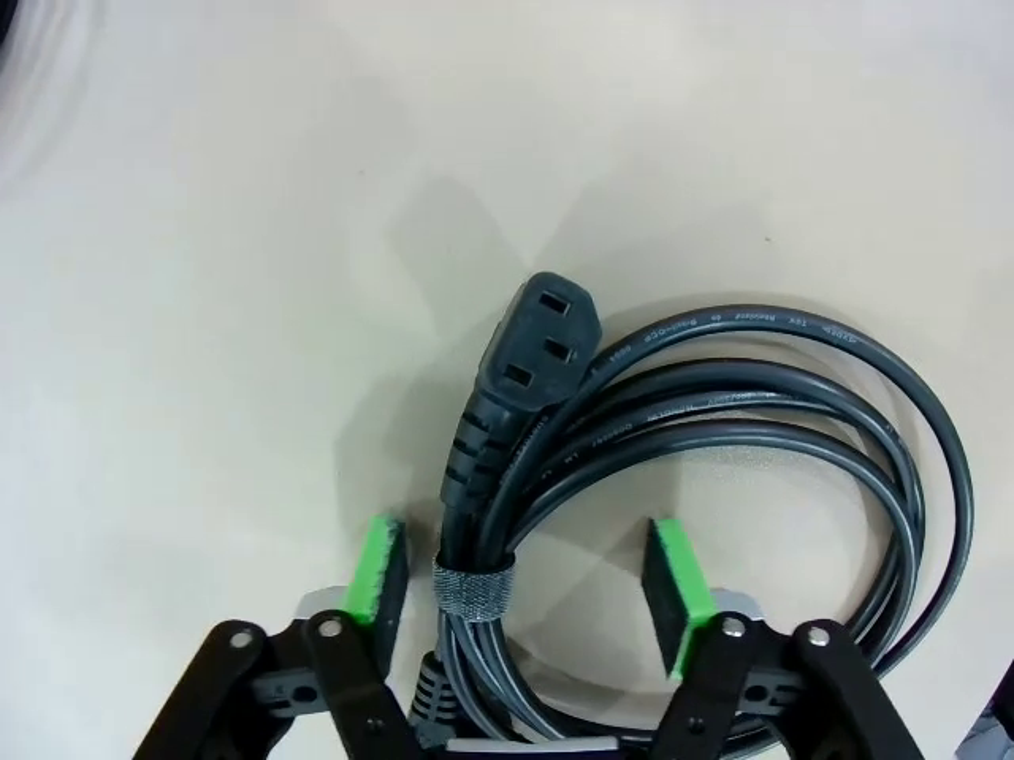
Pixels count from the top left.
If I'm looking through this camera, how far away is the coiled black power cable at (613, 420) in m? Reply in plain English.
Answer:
I'd say 0.131 m.
